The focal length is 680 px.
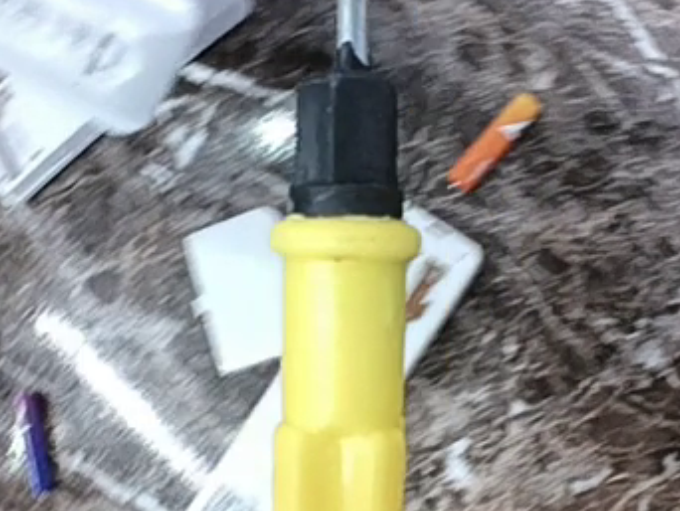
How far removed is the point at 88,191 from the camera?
0.275 meters

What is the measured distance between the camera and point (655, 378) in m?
0.221

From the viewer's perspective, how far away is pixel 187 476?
0.809 feet

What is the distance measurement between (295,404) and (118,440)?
0.199m

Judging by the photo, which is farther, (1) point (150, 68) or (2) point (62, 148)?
(2) point (62, 148)

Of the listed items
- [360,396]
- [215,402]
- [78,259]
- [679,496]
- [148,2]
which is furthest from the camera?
[78,259]

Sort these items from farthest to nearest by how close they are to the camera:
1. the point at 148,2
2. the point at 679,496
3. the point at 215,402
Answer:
the point at 215,402 → the point at 679,496 → the point at 148,2

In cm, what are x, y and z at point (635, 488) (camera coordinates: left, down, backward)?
(-10.5, 8.1, -21.6)

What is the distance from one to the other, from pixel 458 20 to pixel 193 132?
115 millimetres

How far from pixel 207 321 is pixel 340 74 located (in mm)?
186

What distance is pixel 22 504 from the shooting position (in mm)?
258

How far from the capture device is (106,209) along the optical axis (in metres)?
0.272

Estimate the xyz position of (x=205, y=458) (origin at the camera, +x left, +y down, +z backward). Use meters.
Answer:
(0.051, 0.076, -0.247)

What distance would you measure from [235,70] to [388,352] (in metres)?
0.216

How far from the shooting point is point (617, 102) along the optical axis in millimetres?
241

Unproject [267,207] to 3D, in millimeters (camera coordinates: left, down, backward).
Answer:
(28, -18, -258)

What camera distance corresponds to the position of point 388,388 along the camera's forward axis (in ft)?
0.268

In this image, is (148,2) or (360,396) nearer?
(360,396)

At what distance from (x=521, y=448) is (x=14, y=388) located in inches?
8.21

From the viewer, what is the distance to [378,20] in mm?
264

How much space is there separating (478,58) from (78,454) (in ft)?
0.737

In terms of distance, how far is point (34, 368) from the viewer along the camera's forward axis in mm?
267

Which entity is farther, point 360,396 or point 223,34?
point 223,34
